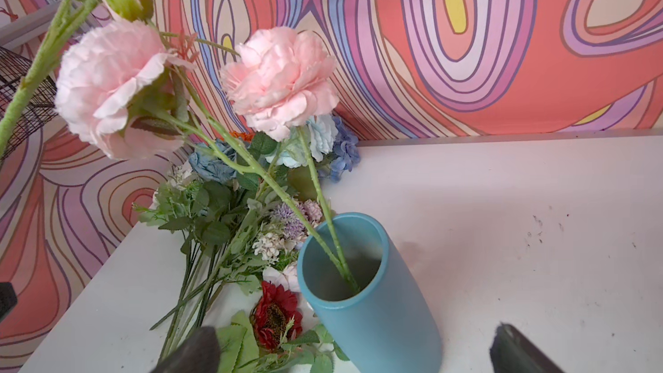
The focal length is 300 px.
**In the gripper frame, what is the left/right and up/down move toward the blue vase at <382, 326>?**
right 0.9 in, down 3.9 in

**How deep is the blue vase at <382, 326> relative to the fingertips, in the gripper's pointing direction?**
3.1 in

